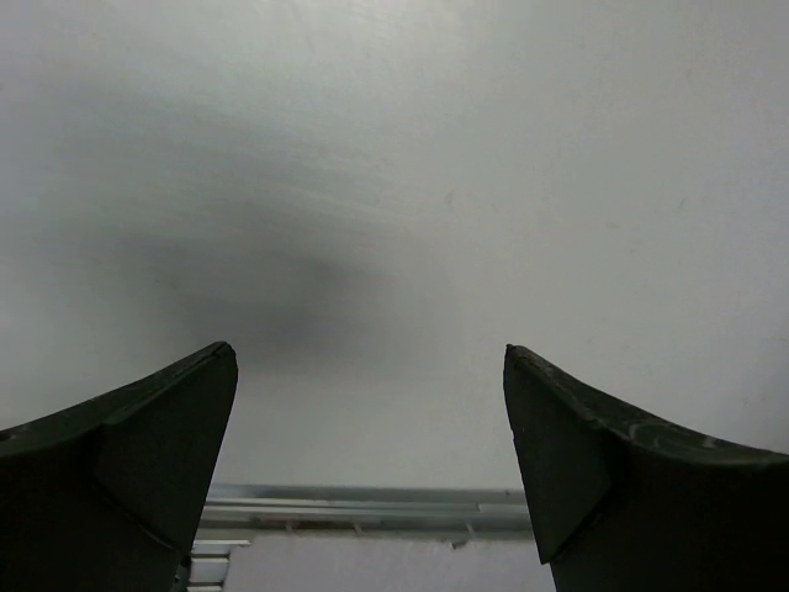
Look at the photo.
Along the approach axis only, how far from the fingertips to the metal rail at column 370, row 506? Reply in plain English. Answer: Something like 2.4 centimeters.
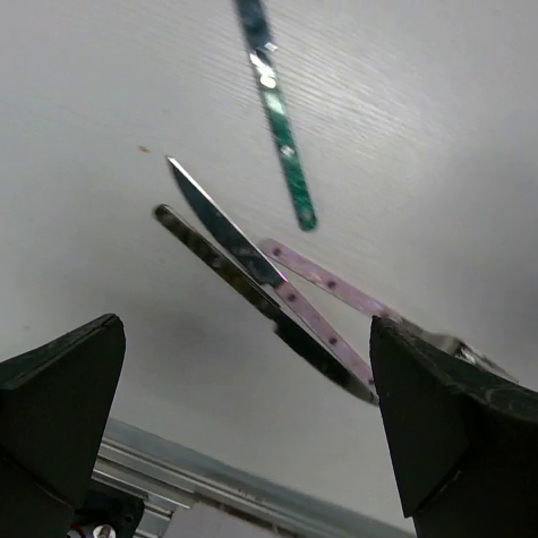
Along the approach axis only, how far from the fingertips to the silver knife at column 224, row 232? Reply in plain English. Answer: Something like 14.5 centimeters.
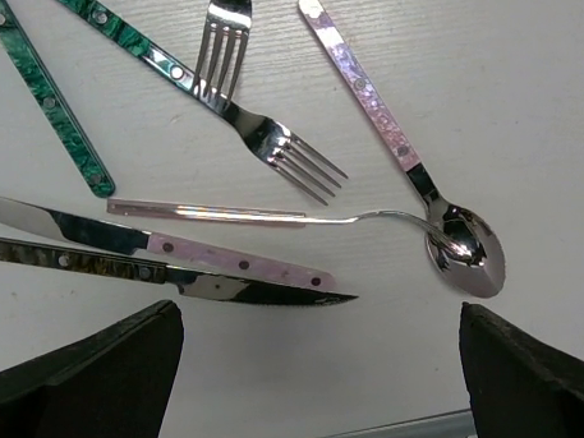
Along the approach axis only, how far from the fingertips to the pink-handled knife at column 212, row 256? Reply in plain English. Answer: Something like 11.3 centimeters.
